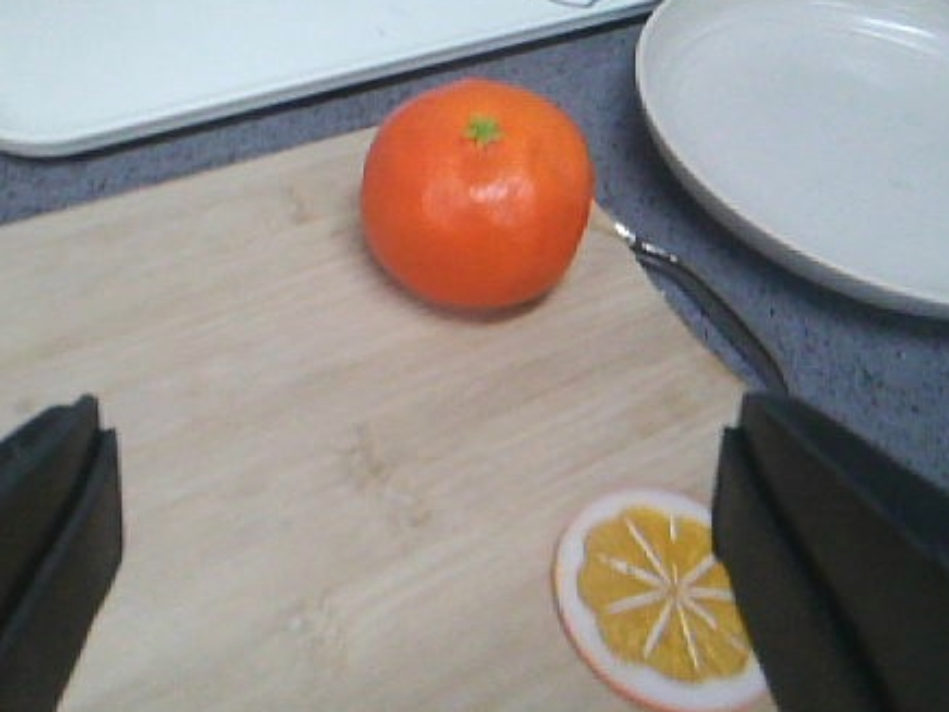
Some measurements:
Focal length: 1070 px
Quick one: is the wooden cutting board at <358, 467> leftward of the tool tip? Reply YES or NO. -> YES
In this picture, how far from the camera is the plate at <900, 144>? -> 44.8 cm
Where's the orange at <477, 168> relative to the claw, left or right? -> right
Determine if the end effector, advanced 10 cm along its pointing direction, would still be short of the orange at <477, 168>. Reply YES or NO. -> YES
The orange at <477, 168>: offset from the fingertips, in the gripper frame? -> 2.0 cm to the right, 2.1 cm down, 19.3 cm forward
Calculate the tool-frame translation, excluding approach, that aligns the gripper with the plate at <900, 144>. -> 20.4 cm to the right, 5.5 cm down
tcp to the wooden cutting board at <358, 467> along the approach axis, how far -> 15.2 cm
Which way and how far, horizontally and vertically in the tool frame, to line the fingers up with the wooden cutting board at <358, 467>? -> 1.4 cm to the left, 9.3 cm down
